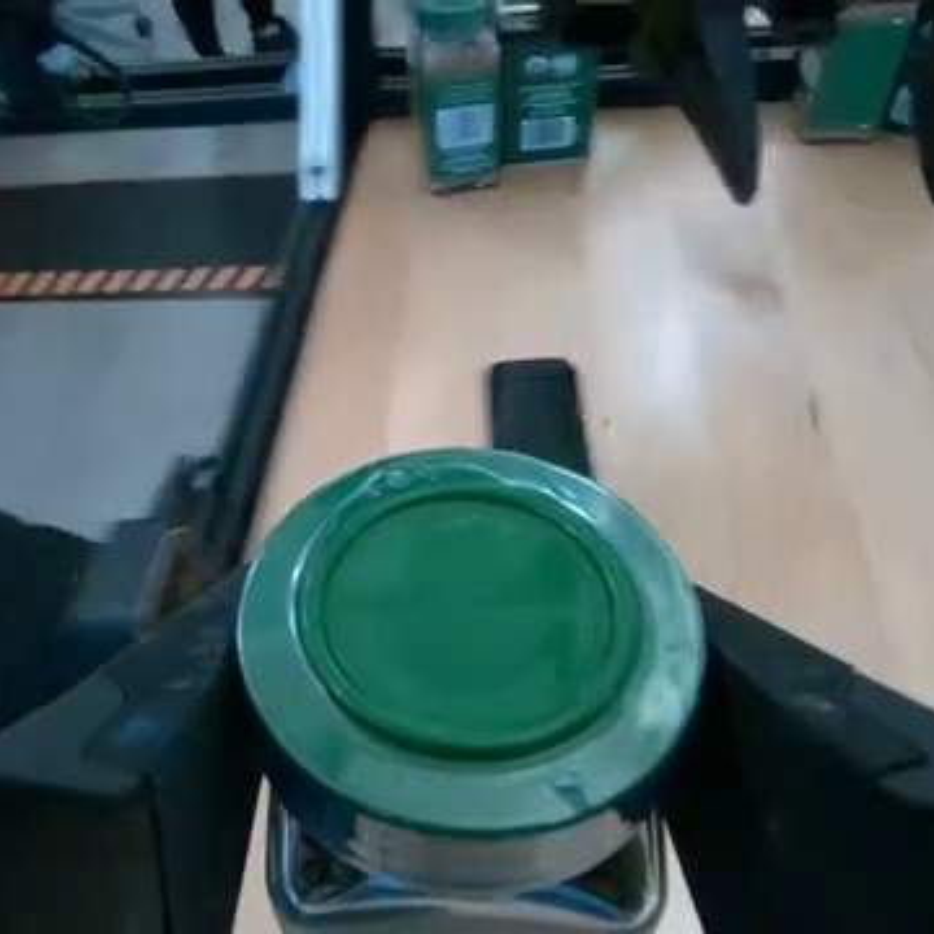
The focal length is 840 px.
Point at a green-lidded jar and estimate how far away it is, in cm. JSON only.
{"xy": [452, 42], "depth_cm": 45.1}
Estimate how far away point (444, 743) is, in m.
0.069
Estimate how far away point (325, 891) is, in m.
0.083
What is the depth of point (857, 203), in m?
0.454
